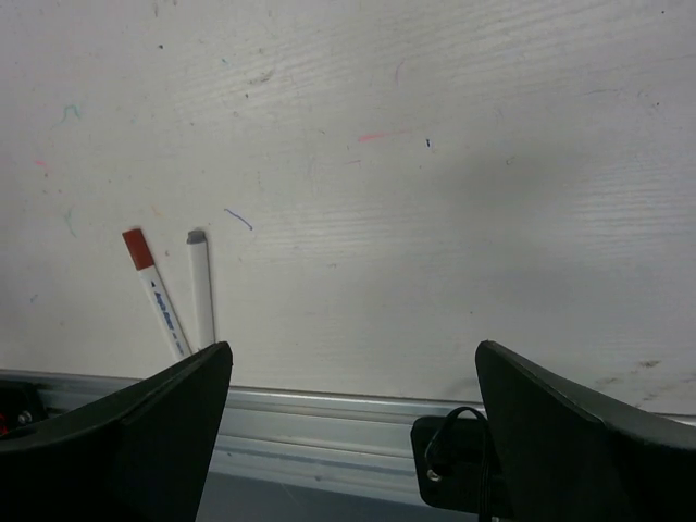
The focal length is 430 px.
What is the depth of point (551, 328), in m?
0.24
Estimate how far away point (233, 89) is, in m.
0.25
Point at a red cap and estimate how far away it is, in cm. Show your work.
Pixel: (134, 238)
Endpoints: (130, 229), (146, 268)
Size in pixels = sqrt((146 - 130)**2 + (268 - 229)**2) = 42 px
Real size ~ 3.1 cm
Distance = focal length * real size / size in pixels = 430 * 3.1 / 42 = 31.7 cm
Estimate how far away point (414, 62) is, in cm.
21.4
